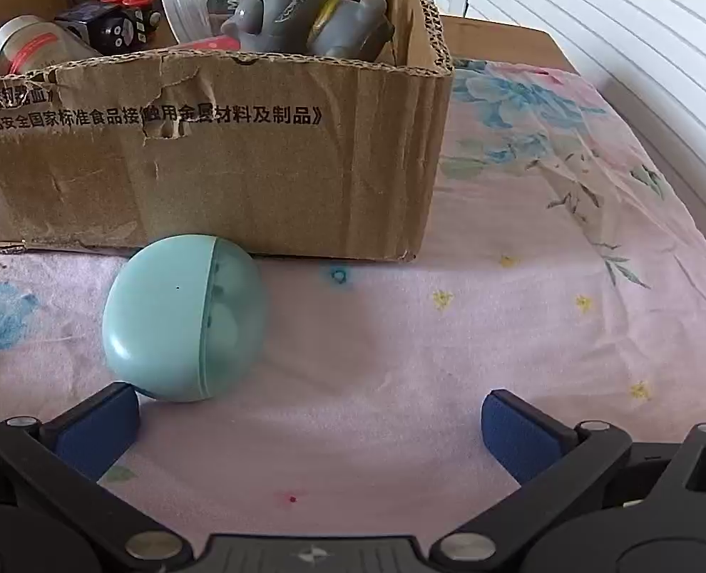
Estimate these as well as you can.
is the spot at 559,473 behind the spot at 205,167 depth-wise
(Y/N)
N

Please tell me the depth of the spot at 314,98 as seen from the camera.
5.5 inches

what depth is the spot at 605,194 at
9.0 inches

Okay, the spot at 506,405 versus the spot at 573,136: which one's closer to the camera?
the spot at 506,405

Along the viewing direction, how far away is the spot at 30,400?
5.6 inches

